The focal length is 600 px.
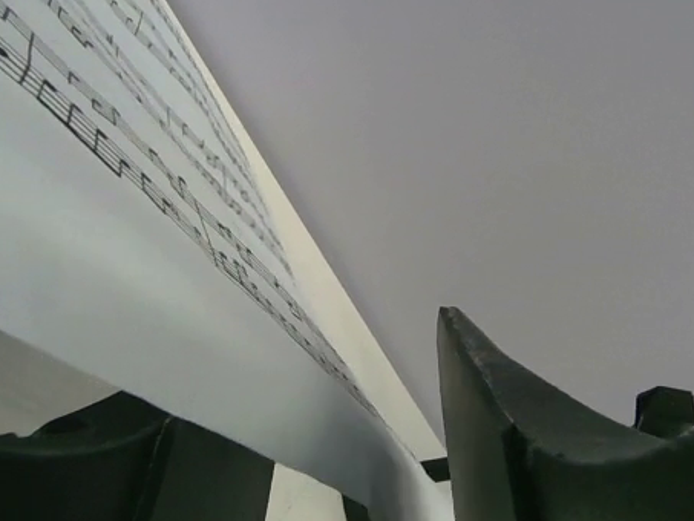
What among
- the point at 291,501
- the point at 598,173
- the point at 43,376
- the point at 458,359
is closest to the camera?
the point at 458,359

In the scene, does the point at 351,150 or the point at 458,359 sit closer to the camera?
the point at 458,359

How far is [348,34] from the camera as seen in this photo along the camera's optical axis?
35.2 cm

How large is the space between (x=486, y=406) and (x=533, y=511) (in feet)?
0.09

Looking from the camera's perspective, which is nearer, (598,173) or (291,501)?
(291,501)

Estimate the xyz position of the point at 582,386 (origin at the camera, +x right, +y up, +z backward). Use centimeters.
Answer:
(30.2, -16.2, -75.5)

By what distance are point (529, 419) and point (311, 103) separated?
340mm

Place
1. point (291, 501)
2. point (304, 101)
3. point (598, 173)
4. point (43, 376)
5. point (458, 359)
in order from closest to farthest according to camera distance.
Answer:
point (458, 359)
point (43, 376)
point (291, 501)
point (304, 101)
point (598, 173)

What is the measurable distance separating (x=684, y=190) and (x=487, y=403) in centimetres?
46.7

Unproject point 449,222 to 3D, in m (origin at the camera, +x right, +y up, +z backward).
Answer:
(0.085, 0.031, -0.492)

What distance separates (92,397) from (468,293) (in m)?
0.42

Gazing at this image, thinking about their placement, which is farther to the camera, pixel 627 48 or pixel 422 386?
pixel 422 386

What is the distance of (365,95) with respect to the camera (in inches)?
15.23

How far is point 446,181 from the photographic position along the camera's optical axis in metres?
0.45

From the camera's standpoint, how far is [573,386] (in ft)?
2.48

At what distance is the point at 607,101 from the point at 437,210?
150 millimetres

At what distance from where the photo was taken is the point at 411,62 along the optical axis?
36.8cm

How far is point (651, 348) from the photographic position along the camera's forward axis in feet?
2.24

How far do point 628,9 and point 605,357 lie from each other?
0.46 metres

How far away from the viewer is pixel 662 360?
704mm

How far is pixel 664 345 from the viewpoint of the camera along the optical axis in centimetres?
68.1

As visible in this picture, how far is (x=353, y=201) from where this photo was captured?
466mm

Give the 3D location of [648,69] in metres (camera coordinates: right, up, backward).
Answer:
(0.197, 0.124, -0.377)
